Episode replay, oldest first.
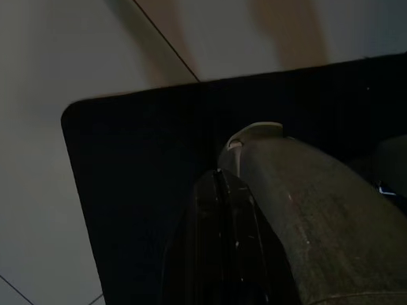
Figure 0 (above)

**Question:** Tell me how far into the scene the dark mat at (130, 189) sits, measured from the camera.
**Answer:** 0.637m

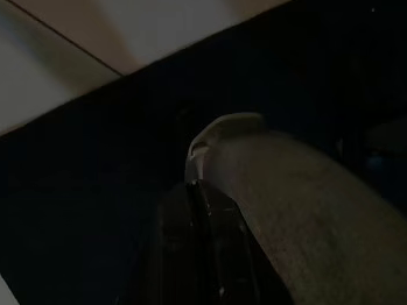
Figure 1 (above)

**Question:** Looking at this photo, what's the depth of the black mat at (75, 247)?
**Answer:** 0.646m

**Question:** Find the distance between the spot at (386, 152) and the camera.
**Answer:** 0.611m

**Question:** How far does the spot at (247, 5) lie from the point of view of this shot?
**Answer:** 0.631m

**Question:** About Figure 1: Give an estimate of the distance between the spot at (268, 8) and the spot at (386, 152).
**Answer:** 0.238m

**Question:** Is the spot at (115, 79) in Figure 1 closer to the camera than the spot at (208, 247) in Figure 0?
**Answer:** no

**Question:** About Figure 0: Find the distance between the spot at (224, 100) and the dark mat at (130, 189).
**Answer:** 0.257m

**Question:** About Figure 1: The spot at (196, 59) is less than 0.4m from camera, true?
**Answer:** no

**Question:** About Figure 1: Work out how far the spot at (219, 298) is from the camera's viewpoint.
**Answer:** 0.071m

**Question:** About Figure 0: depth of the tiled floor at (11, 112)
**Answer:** 0.587m

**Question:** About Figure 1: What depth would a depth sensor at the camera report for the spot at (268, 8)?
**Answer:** 0.636m

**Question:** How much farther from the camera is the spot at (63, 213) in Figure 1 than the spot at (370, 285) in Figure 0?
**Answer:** 0.537m

